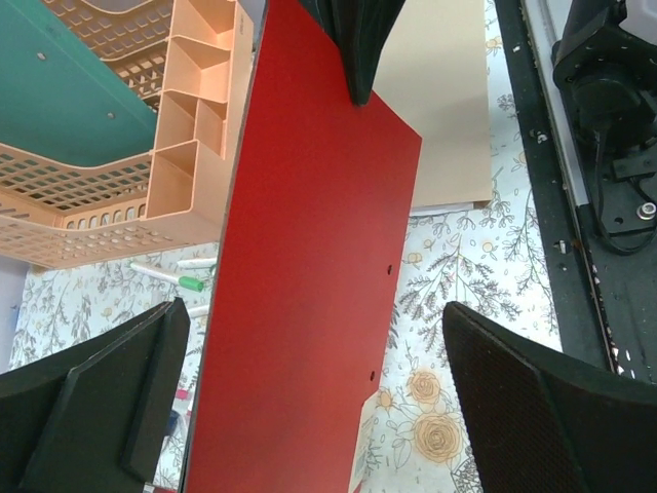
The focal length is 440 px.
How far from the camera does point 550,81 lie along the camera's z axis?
17.00 inches

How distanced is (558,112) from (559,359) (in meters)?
0.396

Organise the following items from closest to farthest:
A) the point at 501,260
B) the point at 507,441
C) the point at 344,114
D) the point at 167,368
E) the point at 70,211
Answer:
the point at 507,441 < the point at 167,368 < the point at 344,114 < the point at 501,260 < the point at 70,211

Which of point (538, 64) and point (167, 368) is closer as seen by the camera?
point (167, 368)

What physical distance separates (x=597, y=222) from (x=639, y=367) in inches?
4.60

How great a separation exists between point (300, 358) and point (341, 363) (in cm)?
6.2

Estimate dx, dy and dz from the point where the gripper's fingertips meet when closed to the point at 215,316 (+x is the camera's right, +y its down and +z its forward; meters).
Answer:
(-0.037, 0.006, 0.015)

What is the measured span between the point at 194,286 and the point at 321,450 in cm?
29.3

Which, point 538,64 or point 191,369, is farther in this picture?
point 191,369

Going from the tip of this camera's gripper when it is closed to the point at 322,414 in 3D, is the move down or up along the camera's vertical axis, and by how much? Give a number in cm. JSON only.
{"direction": "down", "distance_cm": 8.5}

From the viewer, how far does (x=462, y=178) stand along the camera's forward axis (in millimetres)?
417

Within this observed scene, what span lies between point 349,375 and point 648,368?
227 mm

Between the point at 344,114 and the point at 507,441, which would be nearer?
the point at 507,441

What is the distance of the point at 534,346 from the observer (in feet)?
0.333

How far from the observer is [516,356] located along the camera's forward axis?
0.310 feet

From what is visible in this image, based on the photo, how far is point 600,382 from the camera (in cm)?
7.8

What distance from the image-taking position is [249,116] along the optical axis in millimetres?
161

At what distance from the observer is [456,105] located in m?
0.441

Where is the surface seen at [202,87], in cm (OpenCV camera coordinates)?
(-16.8, -21.2, 58.5)

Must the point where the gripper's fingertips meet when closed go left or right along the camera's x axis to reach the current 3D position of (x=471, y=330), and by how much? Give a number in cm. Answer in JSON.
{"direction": "right", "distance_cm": 4.5}

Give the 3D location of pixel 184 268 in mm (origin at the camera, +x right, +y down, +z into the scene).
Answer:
(-176, 27, 534)

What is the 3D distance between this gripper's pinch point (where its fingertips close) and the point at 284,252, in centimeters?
5.8

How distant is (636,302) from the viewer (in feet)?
1.141

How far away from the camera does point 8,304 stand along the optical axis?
639 mm

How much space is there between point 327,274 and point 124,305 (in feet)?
1.349

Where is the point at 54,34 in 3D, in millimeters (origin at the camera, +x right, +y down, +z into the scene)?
(-262, -203, 414)

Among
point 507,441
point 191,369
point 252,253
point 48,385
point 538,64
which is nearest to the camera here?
point 48,385
